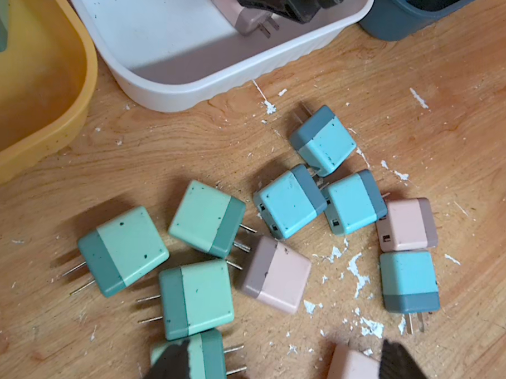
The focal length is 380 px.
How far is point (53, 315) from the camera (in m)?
0.24
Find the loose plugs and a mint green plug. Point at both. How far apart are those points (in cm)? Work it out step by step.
Loose plugs: at (290, 201), depth ≈ 29.4 cm
Mint green plug: at (210, 368), depth ≈ 24.2 cm
Gap in the image plane ≈ 10.8 cm
Depth gap = 29.4 - 24.2 = 5.2 cm
Straight-line distance = √(gap in the image plane² + depth gap²) = √(10.8² + 5.2²) = 12.0 cm
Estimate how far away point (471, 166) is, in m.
0.41
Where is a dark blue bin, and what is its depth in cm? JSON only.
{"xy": [405, 21], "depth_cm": 36.5}
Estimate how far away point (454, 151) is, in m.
0.41
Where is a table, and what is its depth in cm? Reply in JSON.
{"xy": [492, 172], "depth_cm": 41.4}
